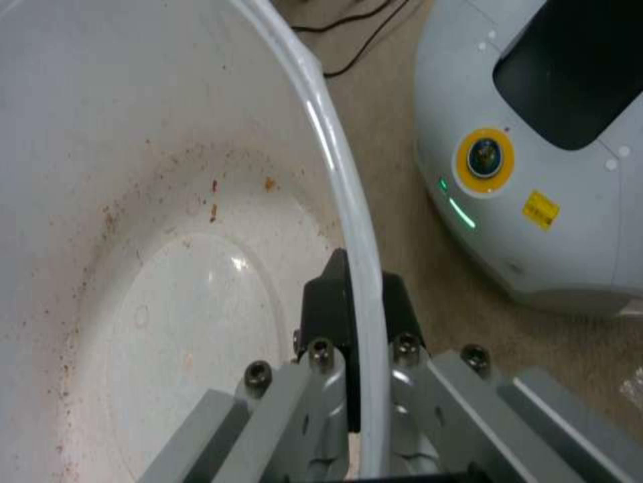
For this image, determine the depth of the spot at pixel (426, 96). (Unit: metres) around 0.576 metres
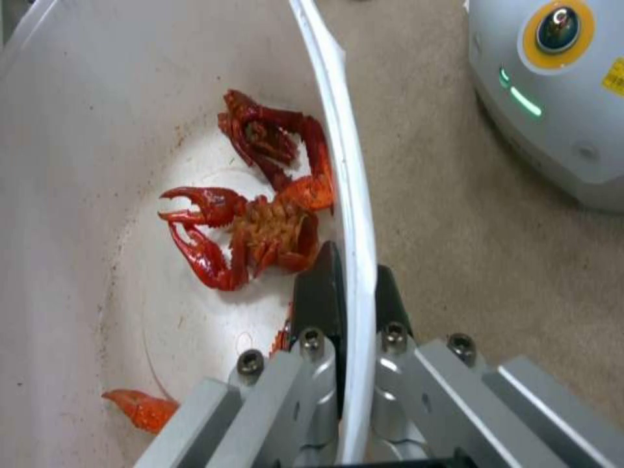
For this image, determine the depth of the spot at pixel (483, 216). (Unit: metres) around 0.675 metres
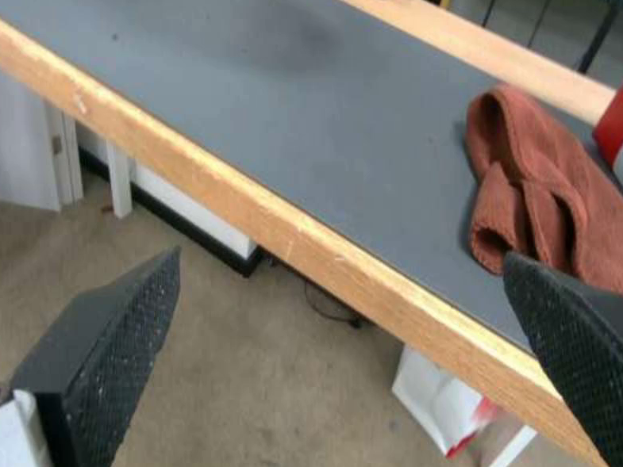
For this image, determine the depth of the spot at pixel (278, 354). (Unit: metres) around 1.037 metres
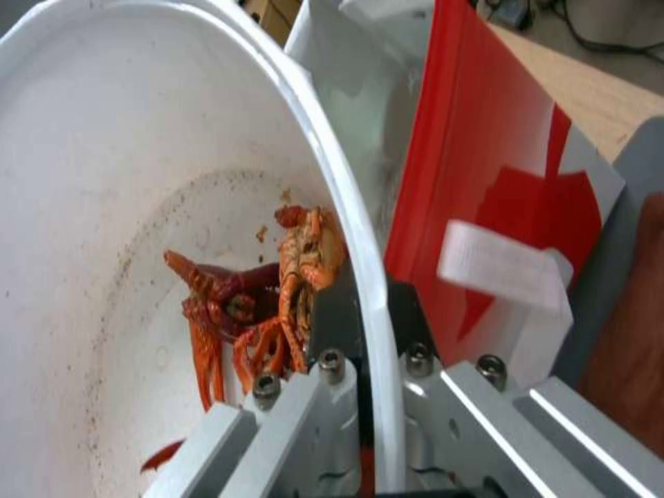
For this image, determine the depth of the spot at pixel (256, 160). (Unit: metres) around 0.191 metres
